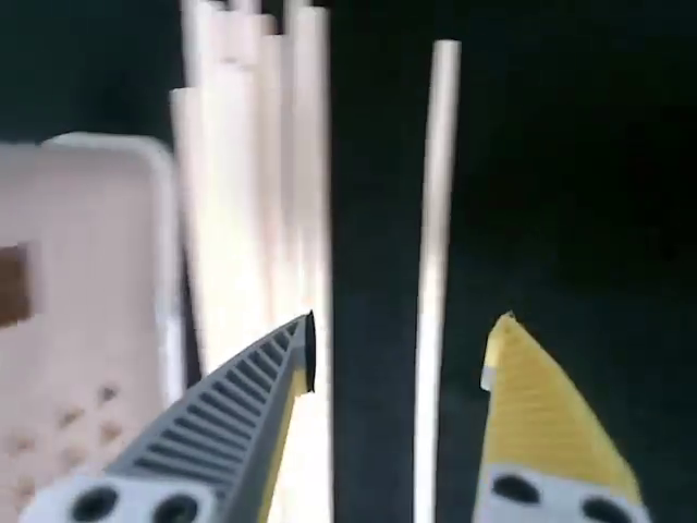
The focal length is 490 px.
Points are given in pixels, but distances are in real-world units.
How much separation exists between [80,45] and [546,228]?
0.18m

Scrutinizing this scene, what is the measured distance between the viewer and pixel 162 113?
0.598 feet

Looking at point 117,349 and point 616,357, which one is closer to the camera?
point 616,357

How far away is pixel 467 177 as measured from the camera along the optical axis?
143 millimetres

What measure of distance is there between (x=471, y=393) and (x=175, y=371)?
11.7 centimetres

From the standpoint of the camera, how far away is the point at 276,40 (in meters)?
0.16

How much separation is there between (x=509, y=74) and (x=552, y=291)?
0.06 m

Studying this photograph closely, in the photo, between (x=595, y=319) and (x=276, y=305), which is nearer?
(x=595, y=319)

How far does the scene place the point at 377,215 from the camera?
6.12 inches

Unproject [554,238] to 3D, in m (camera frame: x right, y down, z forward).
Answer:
(0.060, -0.005, 0.137)

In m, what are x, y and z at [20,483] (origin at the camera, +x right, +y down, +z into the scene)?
(-0.092, 0.066, 0.144)

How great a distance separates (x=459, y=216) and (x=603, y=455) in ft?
0.26

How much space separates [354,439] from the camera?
175 millimetres

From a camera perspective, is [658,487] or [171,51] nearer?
[658,487]

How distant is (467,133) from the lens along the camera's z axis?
0.461 feet

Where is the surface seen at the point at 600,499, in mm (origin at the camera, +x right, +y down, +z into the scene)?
(38, 35, 71)

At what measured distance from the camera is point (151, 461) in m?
0.08

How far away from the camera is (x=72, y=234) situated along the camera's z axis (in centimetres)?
15.0

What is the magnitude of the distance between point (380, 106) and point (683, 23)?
0.08 m

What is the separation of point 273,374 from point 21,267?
0.268 feet

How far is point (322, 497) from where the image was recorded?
0.18 metres
